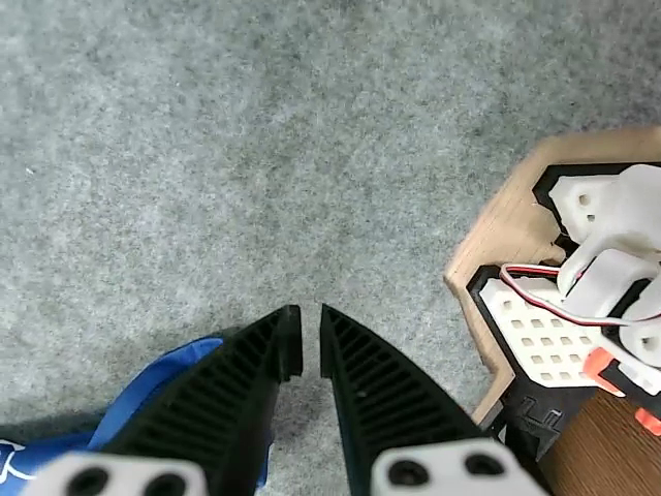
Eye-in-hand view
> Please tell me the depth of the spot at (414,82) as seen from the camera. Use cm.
20.0 cm
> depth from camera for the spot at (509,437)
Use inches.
9.8 in
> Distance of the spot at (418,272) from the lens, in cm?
22.5 cm
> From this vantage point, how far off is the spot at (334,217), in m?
0.219 m
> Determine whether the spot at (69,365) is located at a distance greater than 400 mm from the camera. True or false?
false
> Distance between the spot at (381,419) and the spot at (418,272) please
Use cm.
14.4 cm
